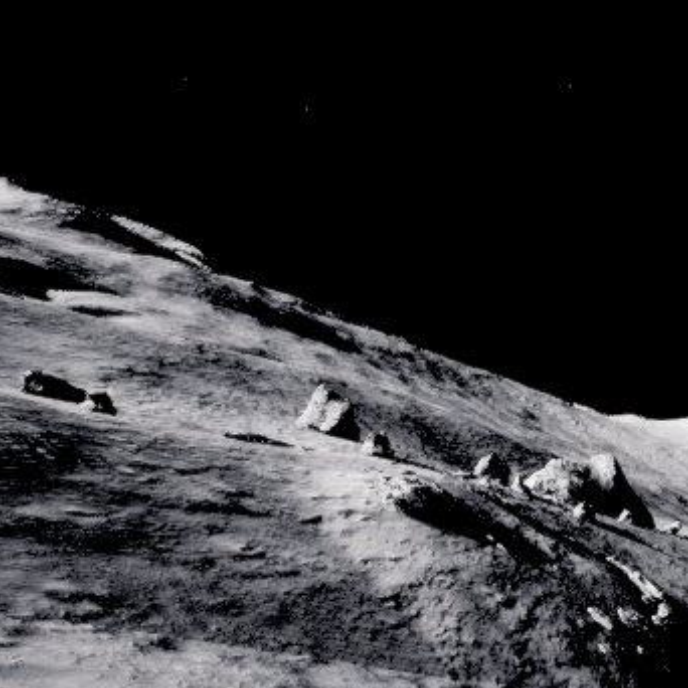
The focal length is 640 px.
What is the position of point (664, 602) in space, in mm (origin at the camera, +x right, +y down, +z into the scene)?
(13933, 11284, 24999)

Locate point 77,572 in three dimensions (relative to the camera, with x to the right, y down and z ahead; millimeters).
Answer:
(-4498, 4023, 11476)

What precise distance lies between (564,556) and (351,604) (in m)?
15.1

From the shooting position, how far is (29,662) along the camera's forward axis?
7.14 meters

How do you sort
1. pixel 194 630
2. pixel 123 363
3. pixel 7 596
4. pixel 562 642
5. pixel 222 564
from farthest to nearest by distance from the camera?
1. pixel 123 363
2. pixel 562 642
3. pixel 222 564
4. pixel 194 630
5. pixel 7 596

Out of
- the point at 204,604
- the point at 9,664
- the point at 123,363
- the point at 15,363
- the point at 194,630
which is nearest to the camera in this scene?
the point at 9,664

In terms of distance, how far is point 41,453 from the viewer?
710 inches

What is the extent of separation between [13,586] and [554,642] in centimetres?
1470

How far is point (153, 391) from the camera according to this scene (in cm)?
6409

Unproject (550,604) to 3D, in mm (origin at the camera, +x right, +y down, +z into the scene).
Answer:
(7107, 9055, 20431)

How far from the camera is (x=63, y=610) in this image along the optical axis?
9.91 m

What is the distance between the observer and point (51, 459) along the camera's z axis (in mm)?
17843

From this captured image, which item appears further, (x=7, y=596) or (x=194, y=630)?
(x=194, y=630)

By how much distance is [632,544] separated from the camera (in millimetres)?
42065

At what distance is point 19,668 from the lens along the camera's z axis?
6846 millimetres

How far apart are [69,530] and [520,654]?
38.4 feet

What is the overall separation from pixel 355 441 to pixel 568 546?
3587 centimetres

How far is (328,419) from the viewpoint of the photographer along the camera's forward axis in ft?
213

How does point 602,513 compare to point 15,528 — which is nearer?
point 15,528

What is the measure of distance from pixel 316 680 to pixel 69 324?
78.1 m

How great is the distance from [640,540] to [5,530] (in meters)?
45.2

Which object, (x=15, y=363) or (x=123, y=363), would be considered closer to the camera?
(x=15, y=363)

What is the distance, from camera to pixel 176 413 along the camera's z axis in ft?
181
